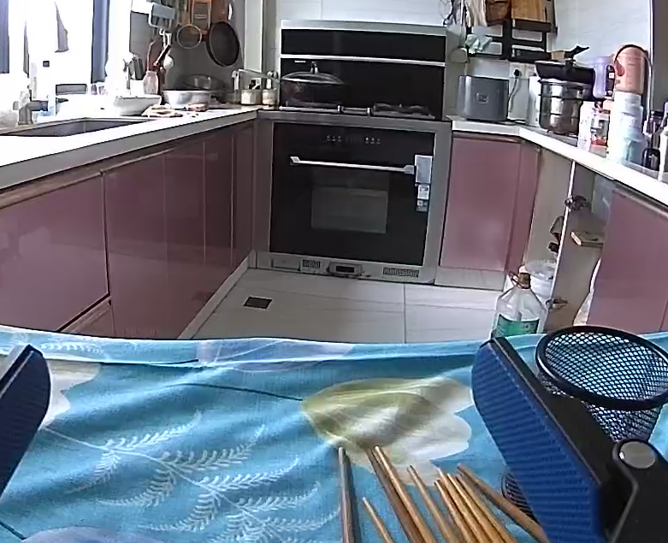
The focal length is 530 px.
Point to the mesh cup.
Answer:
(608, 392)

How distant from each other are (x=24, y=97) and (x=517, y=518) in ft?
5.399

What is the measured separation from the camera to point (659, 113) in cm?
151.3

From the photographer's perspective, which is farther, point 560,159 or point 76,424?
point 560,159

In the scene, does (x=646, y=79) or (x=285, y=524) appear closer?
(x=285, y=524)

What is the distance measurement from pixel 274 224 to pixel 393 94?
0.925 metres

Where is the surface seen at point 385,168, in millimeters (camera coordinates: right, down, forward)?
(239, -463, 2374)

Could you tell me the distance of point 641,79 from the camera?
151.9 centimetres

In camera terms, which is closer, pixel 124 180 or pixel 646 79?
pixel 124 180

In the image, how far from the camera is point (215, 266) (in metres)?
2.074

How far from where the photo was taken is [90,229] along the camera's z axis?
3.475 feet

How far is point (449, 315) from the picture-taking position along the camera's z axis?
2.270 meters

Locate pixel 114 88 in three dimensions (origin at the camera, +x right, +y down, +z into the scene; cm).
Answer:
(-98.1, -81.3, 211.8)

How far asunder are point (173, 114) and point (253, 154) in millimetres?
704

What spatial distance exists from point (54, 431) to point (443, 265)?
7.669 feet

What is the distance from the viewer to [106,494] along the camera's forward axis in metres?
0.265

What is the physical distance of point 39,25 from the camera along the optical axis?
49.31 inches

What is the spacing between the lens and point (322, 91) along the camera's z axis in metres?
2.486
